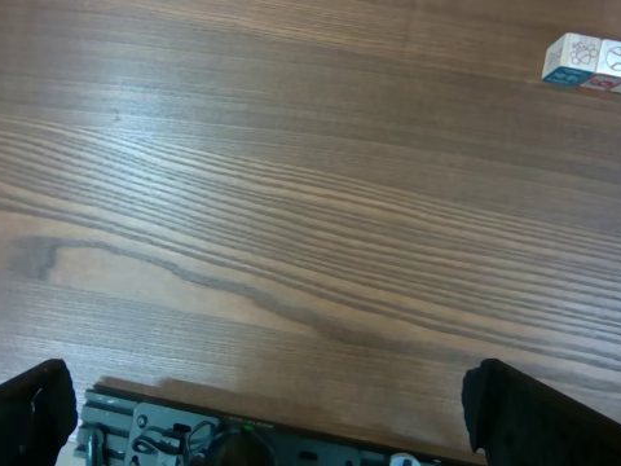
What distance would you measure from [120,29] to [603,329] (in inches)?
20.83

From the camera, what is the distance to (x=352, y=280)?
38.8cm

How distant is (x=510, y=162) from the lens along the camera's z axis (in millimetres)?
400

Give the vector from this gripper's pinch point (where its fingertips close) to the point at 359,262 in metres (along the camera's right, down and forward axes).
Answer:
(0.052, -0.007, 0.295)

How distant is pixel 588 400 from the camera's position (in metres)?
0.391

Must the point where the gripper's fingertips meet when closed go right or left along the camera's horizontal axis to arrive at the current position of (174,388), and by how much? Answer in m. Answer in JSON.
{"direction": "left", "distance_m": 0.117}

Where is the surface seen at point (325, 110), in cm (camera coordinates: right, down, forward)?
(1.3, -11.5, 39.6)

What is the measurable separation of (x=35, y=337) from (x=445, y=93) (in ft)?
1.471

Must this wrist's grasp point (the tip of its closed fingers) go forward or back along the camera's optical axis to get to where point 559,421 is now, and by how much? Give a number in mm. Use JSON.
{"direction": "back", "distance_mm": 22}

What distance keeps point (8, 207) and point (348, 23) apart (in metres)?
0.371

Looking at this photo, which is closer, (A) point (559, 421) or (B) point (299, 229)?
(A) point (559, 421)

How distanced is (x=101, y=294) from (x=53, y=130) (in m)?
0.166

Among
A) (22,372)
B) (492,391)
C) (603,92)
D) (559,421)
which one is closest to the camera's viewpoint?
(559,421)

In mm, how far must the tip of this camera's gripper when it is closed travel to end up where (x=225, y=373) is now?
308

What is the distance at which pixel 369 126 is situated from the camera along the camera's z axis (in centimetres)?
39.7

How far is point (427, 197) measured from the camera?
0.395 meters

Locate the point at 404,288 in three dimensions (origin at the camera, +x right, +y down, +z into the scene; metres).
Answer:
(0.084, 0.050, 0.390)

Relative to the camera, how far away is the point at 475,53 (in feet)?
1.329

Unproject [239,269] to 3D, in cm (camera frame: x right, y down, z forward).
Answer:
(-6.6, 3.4, 38.5)

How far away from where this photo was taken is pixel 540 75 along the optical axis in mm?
406

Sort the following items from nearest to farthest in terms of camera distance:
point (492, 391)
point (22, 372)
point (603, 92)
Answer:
point (492, 391)
point (22, 372)
point (603, 92)

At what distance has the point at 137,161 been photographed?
0.386 metres

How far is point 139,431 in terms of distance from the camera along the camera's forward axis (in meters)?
0.350

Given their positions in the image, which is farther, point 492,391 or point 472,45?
point 472,45

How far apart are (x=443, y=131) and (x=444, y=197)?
0.062 metres

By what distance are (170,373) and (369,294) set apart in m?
0.197

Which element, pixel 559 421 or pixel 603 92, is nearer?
pixel 559 421
